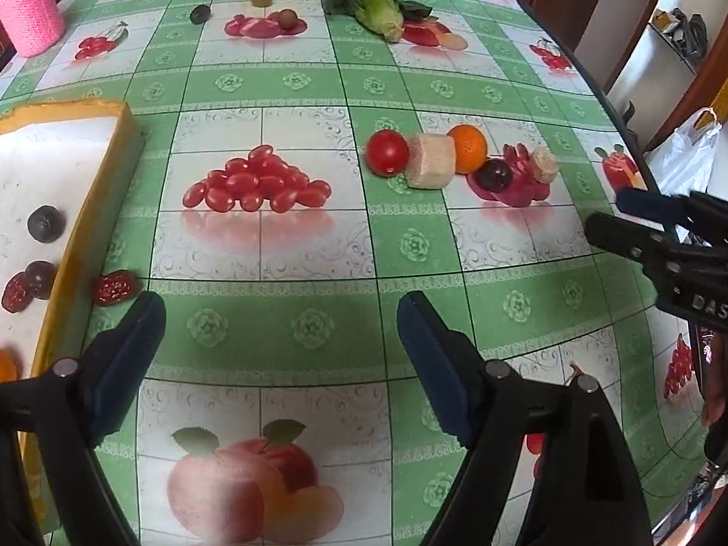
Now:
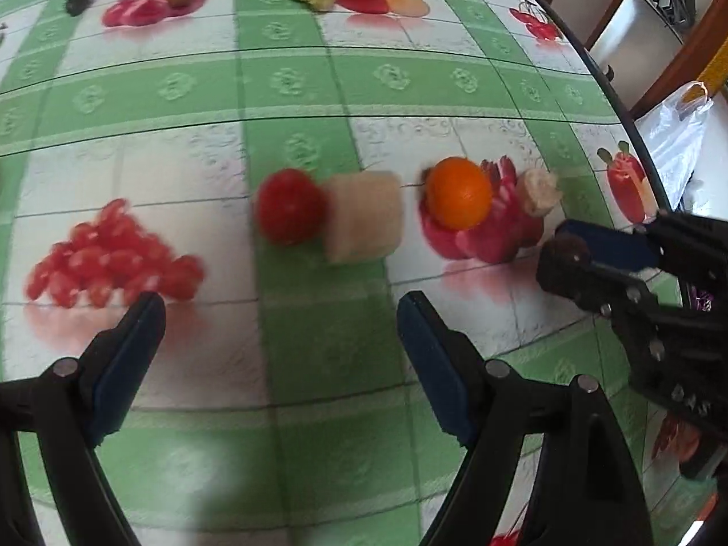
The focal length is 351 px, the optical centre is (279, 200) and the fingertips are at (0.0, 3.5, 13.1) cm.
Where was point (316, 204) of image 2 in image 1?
[405, 149]
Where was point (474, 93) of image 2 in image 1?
[498, 103]
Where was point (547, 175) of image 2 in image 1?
[549, 154]
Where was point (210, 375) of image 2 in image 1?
[333, 256]
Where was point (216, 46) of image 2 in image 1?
[321, 59]
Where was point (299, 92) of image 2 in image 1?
[382, 93]
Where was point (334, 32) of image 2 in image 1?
[401, 57]
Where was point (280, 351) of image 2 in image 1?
[381, 242]
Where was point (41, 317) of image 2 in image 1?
[196, 220]
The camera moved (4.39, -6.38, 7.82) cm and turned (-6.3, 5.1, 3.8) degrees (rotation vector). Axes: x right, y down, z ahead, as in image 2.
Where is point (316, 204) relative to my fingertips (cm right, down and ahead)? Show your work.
Match in image 1: (405, 149)
Lens distortion: small
With the camera's turn undone = (405, 149) rotated by (6.3, -5.1, -3.8) degrees = (368, 103)
Parallax in y = 103 − 204 = -101 px
Pixels from centre = 103 − 200 = -97 px
Depth = (focal length × move down − pixels from centre × move ahead) / parallax = (351 × (-6.38) − (-97) × 7.82) / (-101) = (-2239.38 − (-758.54)) / (-101) = -1480.84 / (-101) = 14.7 cm
Right of the camera = (x − centre x) × depth / focal length = (316 − 279) × 14.7 / 351 = 1.5 cm
Down from the camera = (y − centre y) × depth / focal length = (204 − 200) × 14.7 / 351 = 0.2 cm
From the fingertips = (right, down, depth) − fingertips = (1.5, 0.2, 14.7) − (0.0, 3.5, 13.1) = (1.5, -3.3, 1.6) cm
If I closed now, would that point be between the fingertips? no
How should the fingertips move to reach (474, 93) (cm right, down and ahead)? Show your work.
Match in image 1: (498, 103)
Lens distortion: too large to triangulate
Estimated depth ≈ 20.6 cm
Right of the camera ≈ 13.3 cm
Down from the camera ≈ -7.3 cm
From the fingertips = (right, down, depth) − fingertips = (13.3, -7.3, 20.6) − (0.0, 3.5, 13.1) = (13.3, -10.8, 7.5) cm
If I closed now, would that point be between the fingertips? no
